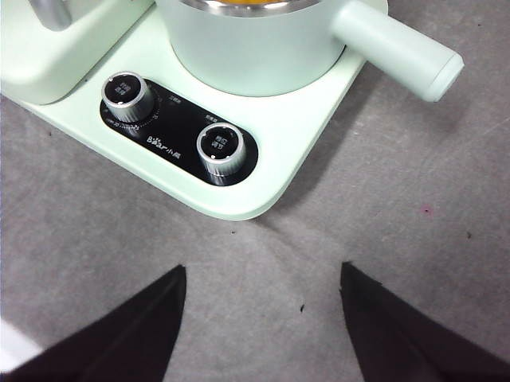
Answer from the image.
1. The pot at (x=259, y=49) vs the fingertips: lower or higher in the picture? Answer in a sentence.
The pot at (x=259, y=49) is higher in the picture.
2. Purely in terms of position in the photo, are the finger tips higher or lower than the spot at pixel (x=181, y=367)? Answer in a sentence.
The finger tips are higher in the photo.
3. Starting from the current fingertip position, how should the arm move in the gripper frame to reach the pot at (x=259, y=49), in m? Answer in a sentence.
The TCP reaches the pot after a tool-frame translation of 0.002 m left, 0.073 m up and 0.150 m forward.
